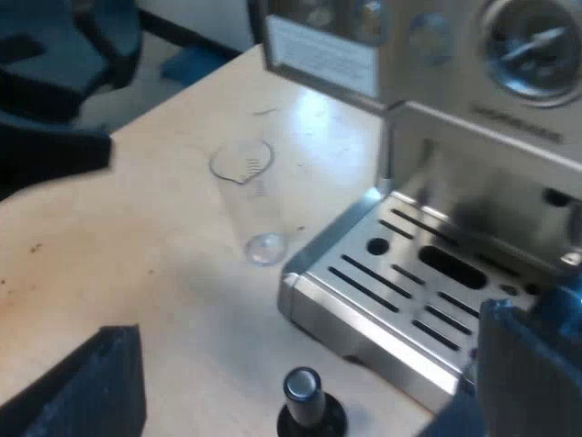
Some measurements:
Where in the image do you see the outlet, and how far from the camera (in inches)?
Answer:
no outlet in this image
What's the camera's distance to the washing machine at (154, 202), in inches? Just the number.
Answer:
not in frame
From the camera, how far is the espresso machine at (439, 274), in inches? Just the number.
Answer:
16.4
